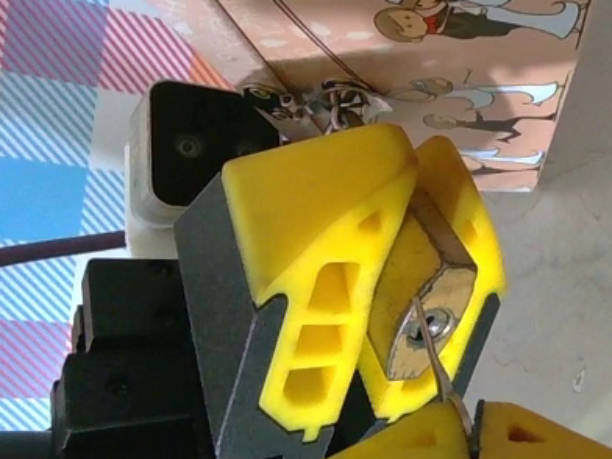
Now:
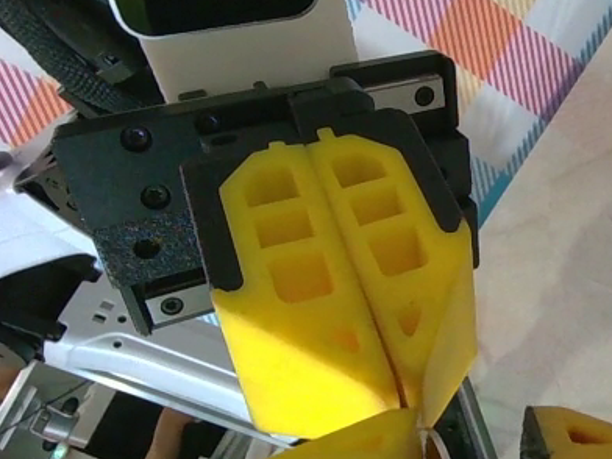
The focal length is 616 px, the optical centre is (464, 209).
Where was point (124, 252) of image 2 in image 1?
moved
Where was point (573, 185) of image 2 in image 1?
hidden
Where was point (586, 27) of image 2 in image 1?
hidden
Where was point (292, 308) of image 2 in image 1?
moved
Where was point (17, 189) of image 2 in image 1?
out of view
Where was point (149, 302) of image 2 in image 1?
moved
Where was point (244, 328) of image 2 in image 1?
moved
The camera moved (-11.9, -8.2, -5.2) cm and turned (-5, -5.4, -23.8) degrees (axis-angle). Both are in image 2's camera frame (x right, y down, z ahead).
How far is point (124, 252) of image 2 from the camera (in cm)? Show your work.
Same point in image 1: it moved, so can't triangulate
Depth by eye ≈ 14.9 cm
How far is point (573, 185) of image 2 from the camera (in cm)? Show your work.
Same point in image 1: hidden, so can't triangulate
Depth by eye ≈ 61.4 cm
